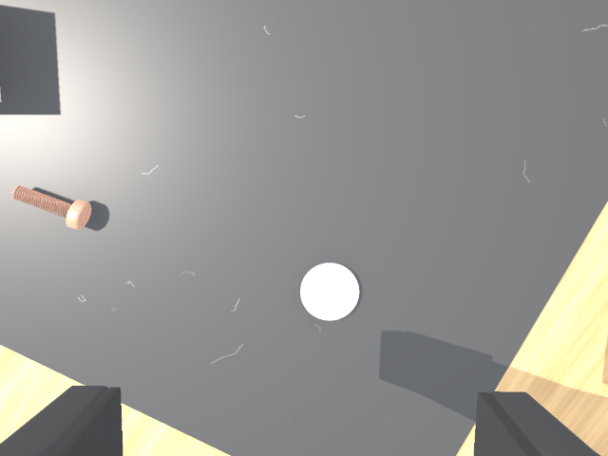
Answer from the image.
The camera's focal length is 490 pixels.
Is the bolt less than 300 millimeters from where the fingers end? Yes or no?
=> yes
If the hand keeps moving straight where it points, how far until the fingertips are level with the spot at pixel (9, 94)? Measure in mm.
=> 102
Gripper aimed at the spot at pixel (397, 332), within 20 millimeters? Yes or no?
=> no
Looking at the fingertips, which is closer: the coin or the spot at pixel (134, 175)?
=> coin
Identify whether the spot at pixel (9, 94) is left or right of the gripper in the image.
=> left
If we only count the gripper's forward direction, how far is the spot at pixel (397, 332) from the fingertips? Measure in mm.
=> 99
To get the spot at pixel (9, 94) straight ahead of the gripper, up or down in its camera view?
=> up
